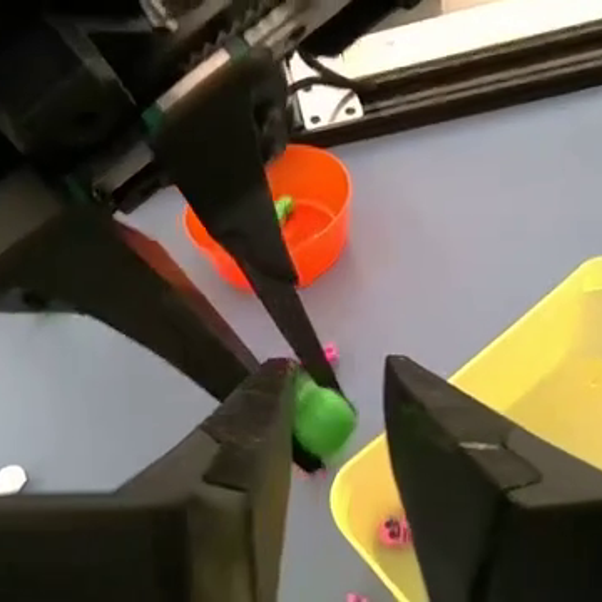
Query: So if I just push forward from here, do I pass within 0.7 inches of the orange bowl at (320, 251)?
Result: no
Query: How far is the green trinket at (320, 423) from where the picture was taken, in inches? Roughly is fine.
Result: That's 5 inches.
Query: Ignoring left-right and up-down, how far ahead of the fingers along the gripper's axis is the orange bowl at (320, 251), in inches? Roughly is fine.
Result: 10 inches along the approach axis.
Query: camera view, up or down, to get the fingers pointed at the green trinket at (320, 423)
Result: Down, toward the green trinket at (320, 423).
